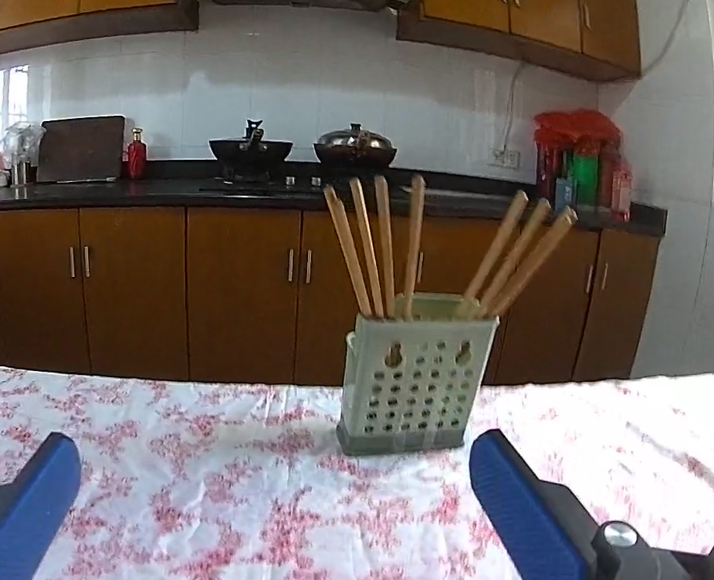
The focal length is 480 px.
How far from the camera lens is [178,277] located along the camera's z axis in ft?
4.831

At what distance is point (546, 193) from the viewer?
2057mm

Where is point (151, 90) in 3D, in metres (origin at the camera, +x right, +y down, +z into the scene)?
(-0.855, -0.880, 1.788)

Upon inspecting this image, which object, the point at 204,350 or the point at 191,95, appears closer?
the point at 204,350

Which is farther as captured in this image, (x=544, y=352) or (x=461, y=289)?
(x=544, y=352)

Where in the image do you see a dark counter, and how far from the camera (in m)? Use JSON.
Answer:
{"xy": [157, 190], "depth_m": 1.519}

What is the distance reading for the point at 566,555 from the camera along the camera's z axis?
71 mm

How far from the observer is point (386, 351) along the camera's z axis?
1.306 feet

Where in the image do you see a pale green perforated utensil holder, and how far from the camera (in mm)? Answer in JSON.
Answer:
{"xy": [415, 379], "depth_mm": 417}

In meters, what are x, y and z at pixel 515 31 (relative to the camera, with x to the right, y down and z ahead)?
(0.670, -1.021, 1.624)

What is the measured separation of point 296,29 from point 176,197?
0.997 m

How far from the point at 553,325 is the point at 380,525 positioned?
1.606 metres

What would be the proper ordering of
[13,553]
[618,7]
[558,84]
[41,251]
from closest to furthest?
[13,553]
[41,251]
[618,7]
[558,84]

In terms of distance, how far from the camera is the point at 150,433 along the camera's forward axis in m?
0.412

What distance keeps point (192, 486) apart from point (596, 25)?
222.6 cm

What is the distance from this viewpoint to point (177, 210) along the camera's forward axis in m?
1.414

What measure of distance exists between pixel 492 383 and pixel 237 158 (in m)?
1.271

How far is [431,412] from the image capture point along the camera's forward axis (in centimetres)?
43.5

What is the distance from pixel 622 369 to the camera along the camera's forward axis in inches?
74.53
